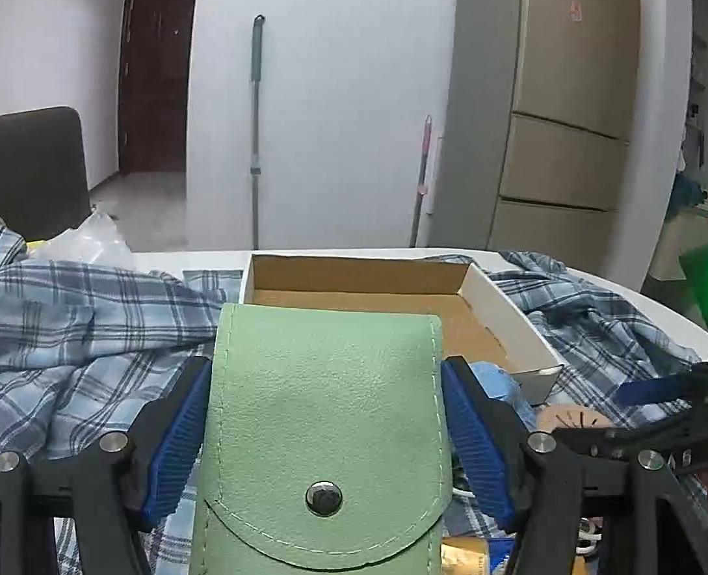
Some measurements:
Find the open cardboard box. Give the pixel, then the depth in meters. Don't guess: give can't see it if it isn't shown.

(484, 300), 0.399 metres

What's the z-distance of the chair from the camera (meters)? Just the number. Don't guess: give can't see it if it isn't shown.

0.679

